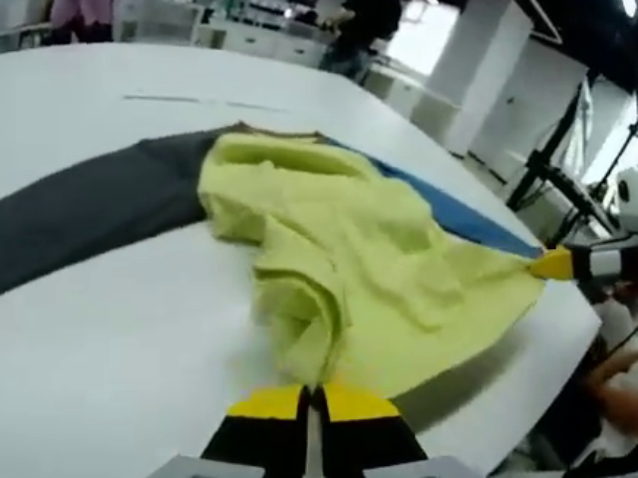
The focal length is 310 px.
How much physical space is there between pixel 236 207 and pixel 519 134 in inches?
194.57

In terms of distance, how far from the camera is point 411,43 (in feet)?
14.348

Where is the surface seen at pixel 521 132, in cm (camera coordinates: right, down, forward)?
(301.9, -162.2, 374.6)

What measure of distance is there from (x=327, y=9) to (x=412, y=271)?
19.212 feet

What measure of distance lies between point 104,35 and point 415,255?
6.268 ft

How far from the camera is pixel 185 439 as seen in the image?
0.116 m

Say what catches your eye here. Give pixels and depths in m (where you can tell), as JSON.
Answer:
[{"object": "garment", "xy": [370, 263], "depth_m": 0.246}, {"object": "bench", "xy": [3, 393]}]

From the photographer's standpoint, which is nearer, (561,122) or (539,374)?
(539,374)

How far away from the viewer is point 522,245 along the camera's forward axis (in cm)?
45.6

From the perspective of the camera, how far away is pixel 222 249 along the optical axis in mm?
224

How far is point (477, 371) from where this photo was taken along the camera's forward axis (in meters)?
0.213

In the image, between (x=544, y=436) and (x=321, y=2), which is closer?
(x=544, y=436)

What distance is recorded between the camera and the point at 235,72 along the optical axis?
0.672m

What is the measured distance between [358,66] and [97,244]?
8.125ft

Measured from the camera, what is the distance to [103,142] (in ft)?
0.911

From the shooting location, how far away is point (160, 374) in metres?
0.137

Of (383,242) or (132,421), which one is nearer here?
(132,421)

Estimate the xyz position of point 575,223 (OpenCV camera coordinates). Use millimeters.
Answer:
(1395, -106, 1266)
